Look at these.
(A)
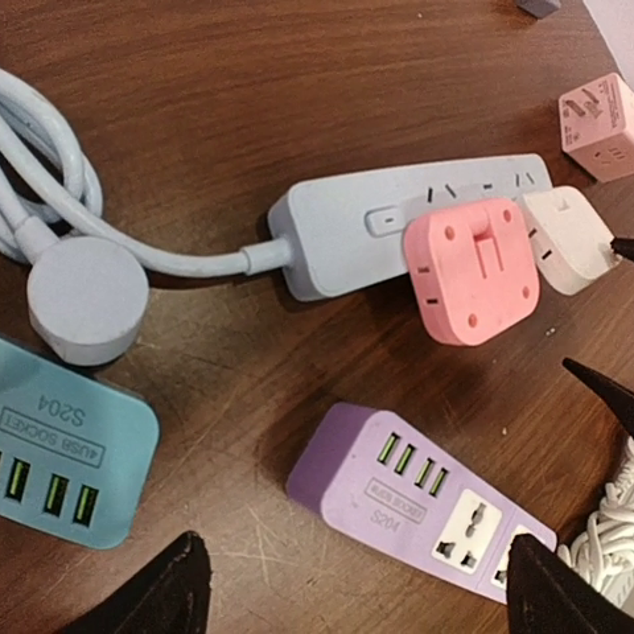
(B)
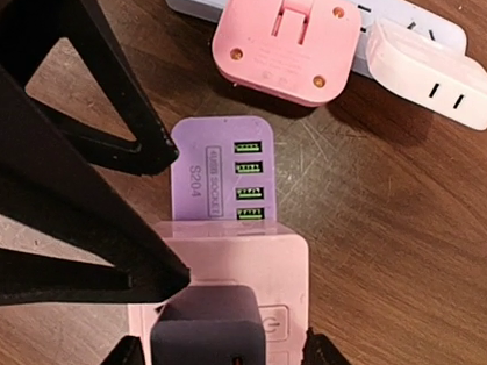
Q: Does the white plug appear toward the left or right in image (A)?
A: right
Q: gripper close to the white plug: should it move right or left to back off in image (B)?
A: left
